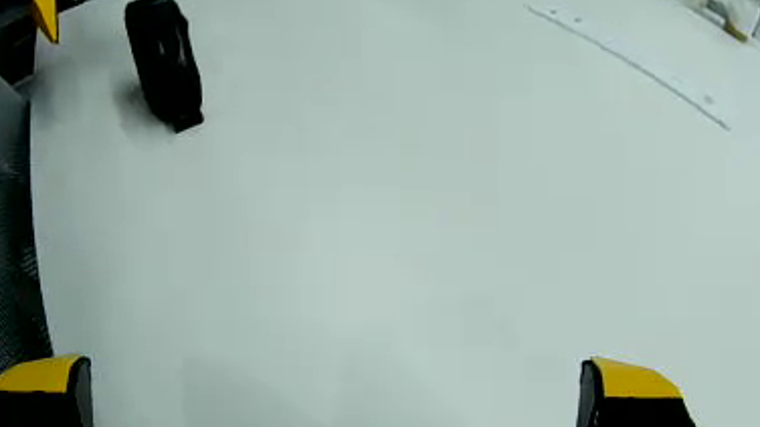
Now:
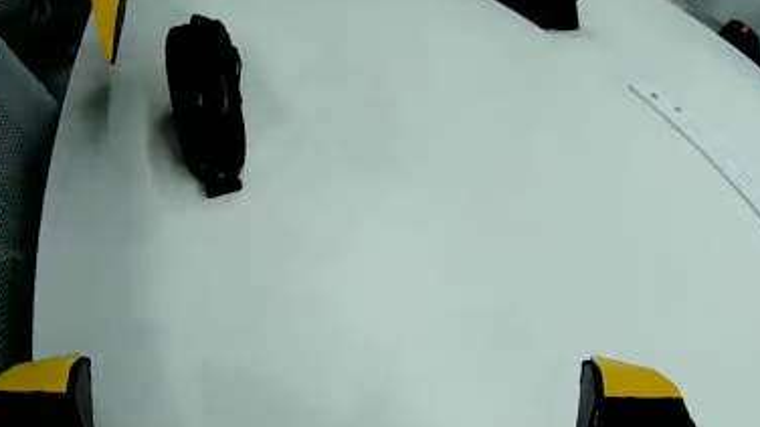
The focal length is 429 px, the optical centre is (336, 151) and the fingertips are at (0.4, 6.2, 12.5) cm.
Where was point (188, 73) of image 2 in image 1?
[148, 31]
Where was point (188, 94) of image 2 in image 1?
[150, 45]
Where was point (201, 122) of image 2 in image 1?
[162, 74]
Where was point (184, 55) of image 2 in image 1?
[142, 20]
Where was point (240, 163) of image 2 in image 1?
[199, 105]
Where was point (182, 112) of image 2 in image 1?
[146, 66]
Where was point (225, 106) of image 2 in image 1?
[182, 59]
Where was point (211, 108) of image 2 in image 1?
[170, 59]
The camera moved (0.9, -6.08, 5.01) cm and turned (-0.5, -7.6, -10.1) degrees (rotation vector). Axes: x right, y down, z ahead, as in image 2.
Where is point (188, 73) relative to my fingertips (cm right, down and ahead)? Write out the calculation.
In image 1: (148, 31)
Lens distortion: too large to triangulate
Depth by eye: about 26.1 cm
Right of the camera: about -9.4 cm
Down from the camera: about -5.0 cm
Offset = (right, down, depth) - fingertips = (-9.4, -5.0, 26.1) - (0.4, 6.2, 12.5) = (-9.8, -11.2, 13.6) cm
Between the fingers? no
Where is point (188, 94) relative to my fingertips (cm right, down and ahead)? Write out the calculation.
In image 1: (150, 45)
Lens distortion: too large to triangulate
Depth by eye: about 26.1 cm
Right of the camera: about -9.4 cm
Down from the camera: about -3.6 cm
Offset = (right, down, depth) - fingertips = (-9.4, -3.6, 26.1) - (0.4, 6.2, 12.5) = (-9.8, -9.8, 13.6) cm
Between the fingers? no
